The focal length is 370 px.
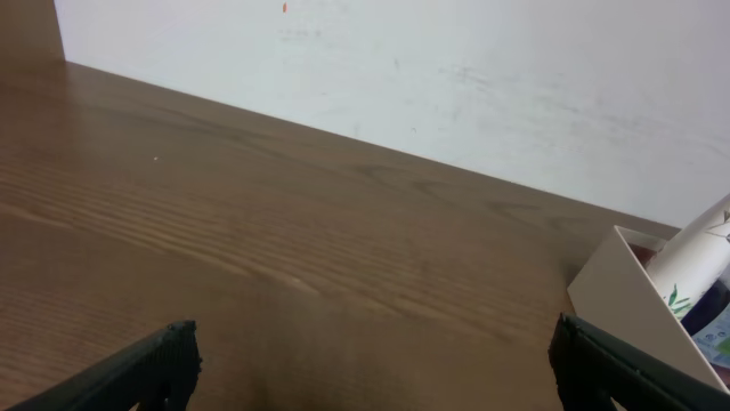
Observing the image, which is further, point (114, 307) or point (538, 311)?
point (538, 311)

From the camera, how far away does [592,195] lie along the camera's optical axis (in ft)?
2.057

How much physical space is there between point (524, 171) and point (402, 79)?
255 mm

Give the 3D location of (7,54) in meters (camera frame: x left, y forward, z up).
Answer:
(0.530, 0.540, 0.222)

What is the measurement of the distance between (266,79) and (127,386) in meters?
0.583

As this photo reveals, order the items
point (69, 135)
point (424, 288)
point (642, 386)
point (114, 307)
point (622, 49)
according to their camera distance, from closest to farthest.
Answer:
point (642, 386) < point (114, 307) < point (424, 288) < point (69, 135) < point (622, 49)

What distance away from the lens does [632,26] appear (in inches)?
19.41

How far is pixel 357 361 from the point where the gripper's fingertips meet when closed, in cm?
20.4

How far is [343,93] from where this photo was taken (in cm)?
58.6

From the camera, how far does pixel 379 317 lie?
0.321 metres

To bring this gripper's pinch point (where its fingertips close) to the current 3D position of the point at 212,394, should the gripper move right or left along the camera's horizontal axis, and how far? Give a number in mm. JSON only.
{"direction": "left", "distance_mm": 99}

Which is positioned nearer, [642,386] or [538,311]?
[642,386]

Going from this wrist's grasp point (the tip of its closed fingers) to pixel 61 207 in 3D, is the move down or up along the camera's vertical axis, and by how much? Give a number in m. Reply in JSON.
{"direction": "up", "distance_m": 0.032}

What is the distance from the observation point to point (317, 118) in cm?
61.3

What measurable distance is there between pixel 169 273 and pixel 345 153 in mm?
324

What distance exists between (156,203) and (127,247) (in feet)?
0.222

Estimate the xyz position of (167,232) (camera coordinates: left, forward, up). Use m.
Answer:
(0.189, 0.346, -0.025)

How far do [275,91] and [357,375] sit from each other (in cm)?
47.1

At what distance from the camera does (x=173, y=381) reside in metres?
0.084

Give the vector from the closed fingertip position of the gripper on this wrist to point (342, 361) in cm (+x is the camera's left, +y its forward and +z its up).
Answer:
(1.9, 18.3, -8.3)

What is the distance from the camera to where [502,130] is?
58.7cm

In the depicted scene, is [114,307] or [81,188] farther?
[81,188]

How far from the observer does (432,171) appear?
59.1 cm

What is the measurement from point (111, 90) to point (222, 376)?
0.521 metres

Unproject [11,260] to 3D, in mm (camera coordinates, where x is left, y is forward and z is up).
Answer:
(275, 283, -42)

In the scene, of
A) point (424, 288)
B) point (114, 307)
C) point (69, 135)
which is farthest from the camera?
point (69, 135)

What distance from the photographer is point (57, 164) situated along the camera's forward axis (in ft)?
1.280
